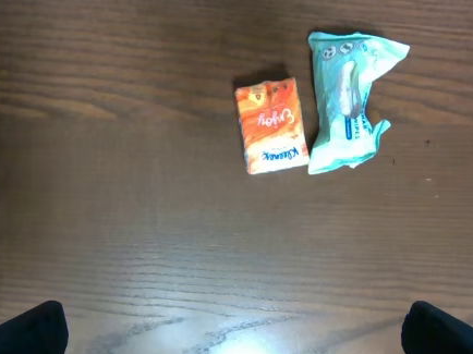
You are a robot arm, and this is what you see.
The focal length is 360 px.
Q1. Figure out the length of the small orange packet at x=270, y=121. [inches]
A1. I'd put the small orange packet at x=270, y=121 at 2.9 in.

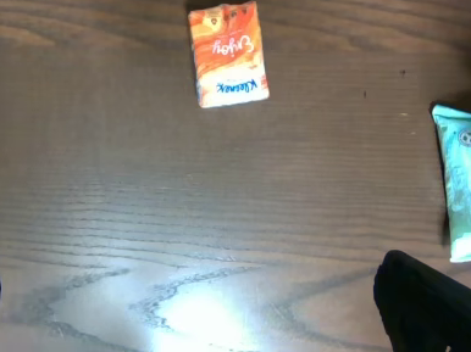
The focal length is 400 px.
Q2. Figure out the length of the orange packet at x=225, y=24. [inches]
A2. I'd put the orange packet at x=225, y=24 at 2.9 in.

